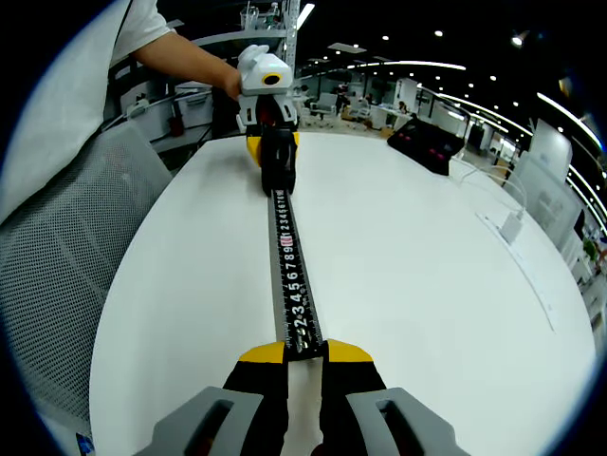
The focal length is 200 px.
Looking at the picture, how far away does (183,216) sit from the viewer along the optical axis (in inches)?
9.08

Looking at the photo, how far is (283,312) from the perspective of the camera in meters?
0.14

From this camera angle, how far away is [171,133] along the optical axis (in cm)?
101.2

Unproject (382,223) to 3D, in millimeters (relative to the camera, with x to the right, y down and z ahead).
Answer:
(98, -22, 245)

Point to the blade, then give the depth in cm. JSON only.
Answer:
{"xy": [289, 279], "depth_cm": 16.0}

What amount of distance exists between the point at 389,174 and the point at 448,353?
35.4cm

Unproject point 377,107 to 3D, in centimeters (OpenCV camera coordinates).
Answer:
(161.6, -306.2, 367.3)

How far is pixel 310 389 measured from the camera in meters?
0.10

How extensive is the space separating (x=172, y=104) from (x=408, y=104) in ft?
18.84

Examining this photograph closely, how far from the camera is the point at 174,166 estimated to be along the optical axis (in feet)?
4.21

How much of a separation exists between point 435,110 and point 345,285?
6228mm

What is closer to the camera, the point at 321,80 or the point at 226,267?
the point at 226,267

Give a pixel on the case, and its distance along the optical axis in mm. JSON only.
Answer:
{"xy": [277, 158], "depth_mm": 240}

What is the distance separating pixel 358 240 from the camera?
0.712ft

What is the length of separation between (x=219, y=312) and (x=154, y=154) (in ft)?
1.16

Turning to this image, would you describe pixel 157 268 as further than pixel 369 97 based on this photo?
No

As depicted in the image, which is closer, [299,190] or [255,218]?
[255,218]

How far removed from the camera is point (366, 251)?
20.5 cm

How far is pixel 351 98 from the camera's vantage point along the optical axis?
162.82 inches
